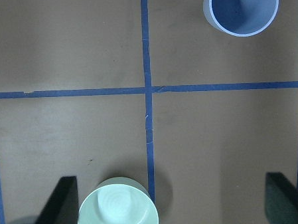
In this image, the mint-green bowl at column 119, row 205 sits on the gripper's left.
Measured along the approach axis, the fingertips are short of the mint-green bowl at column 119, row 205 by thirty-one centimetres.
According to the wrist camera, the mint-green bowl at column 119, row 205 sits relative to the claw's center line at nineteen centimetres down.
